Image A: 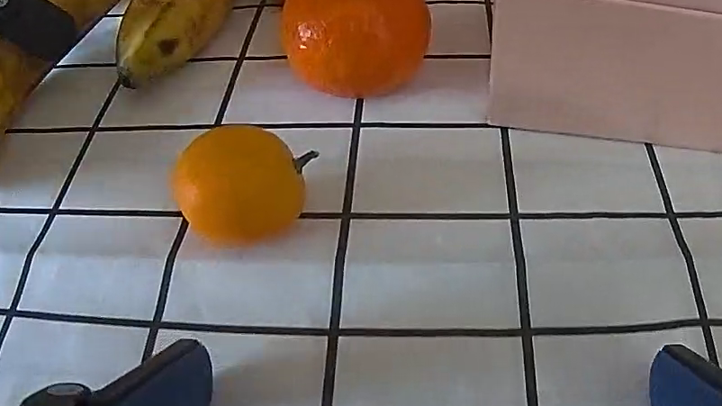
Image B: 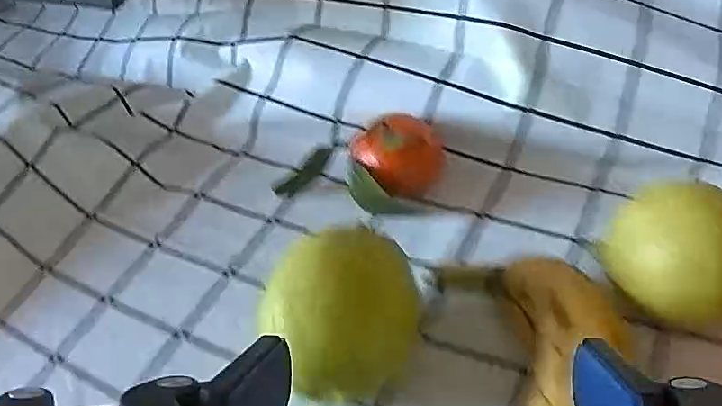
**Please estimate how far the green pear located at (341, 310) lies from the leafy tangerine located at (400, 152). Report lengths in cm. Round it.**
11

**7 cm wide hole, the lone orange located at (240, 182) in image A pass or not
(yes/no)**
Yes

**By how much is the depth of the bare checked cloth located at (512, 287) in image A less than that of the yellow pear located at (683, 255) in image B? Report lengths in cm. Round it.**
6

